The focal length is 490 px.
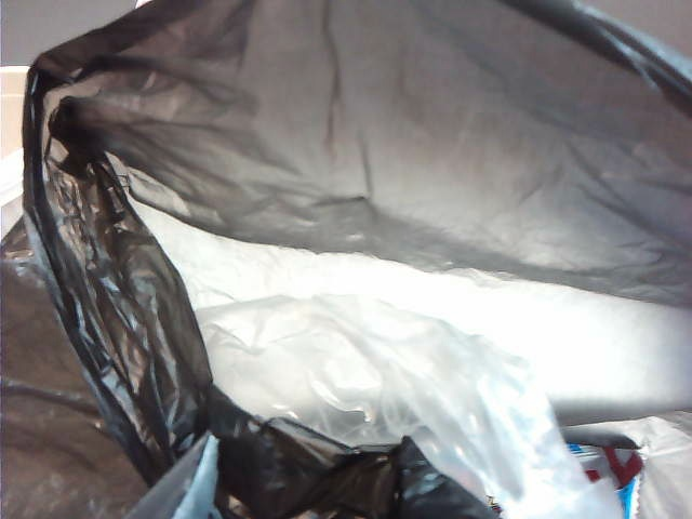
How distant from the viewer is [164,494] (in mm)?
78

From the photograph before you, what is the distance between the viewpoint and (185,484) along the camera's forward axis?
0.265ft

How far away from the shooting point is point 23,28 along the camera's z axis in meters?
0.605

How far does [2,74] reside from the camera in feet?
1.282
